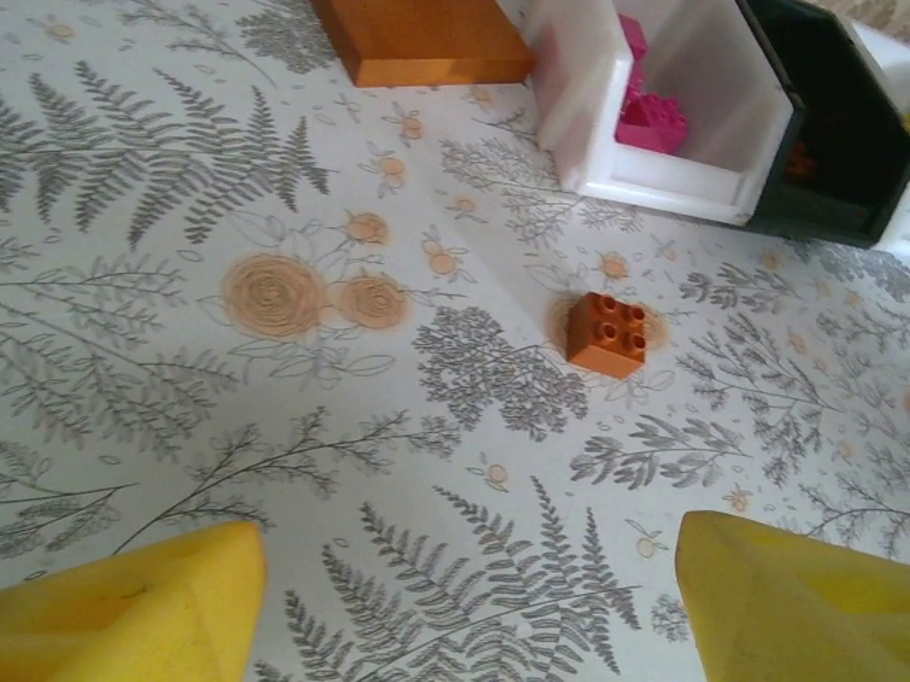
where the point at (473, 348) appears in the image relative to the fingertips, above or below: Above.
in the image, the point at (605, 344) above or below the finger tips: Above.
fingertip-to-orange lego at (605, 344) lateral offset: Right 64 millimeters.
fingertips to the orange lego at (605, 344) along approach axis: 160 millimeters.
